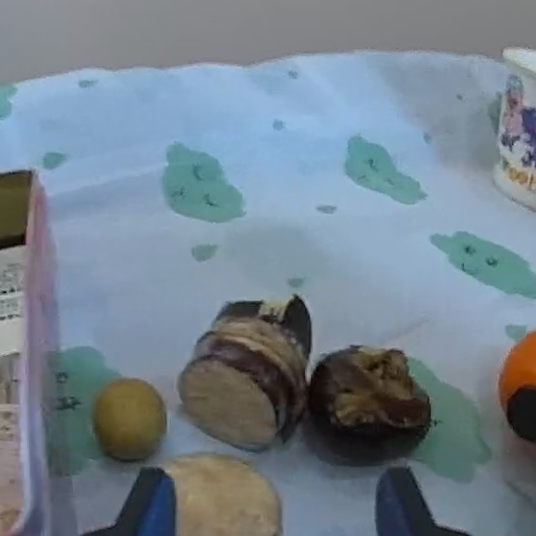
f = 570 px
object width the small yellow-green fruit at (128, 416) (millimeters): 24
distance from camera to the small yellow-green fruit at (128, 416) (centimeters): 17.7
